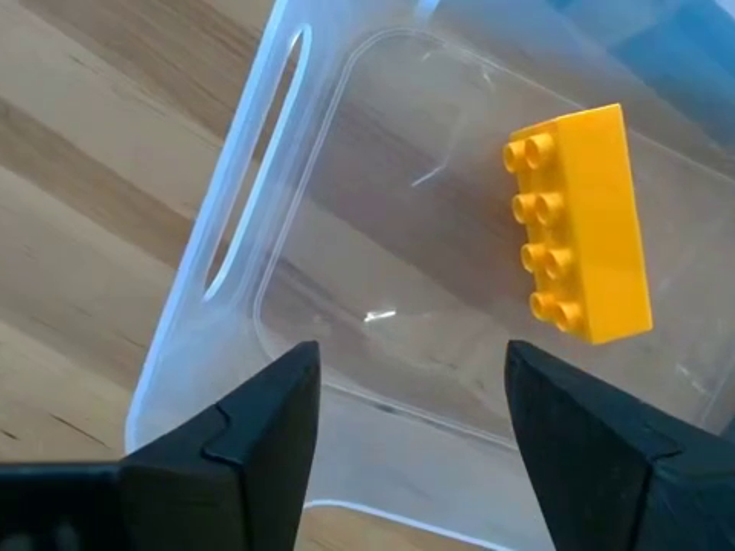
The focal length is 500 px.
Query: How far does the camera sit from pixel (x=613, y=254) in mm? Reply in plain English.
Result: The z-distance from the camera to pixel (x=613, y=254) is 136mm.
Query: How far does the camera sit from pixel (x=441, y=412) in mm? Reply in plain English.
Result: The z-distance from the camera to pixel (x=441, y=412) is 177mm.
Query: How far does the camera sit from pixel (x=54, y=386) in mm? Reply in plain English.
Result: The z-distance from the camera to pixel (x=54, y=386) is 162mm.
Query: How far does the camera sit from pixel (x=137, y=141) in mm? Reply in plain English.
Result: The z-distance from the camera to pixel (x=137, y=141) is 152mm.
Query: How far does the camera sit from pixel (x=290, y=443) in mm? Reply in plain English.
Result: The z-distance from the camera to pixel (x=290, y=443) is 79mm.
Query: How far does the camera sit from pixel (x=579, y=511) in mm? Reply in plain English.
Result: The z-distance from the camera to pixel (x=579, y=511) is 76mm.
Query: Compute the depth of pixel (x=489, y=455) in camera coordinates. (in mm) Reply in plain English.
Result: The camera is separated from pixel (x=489, y=455) by 182mm.
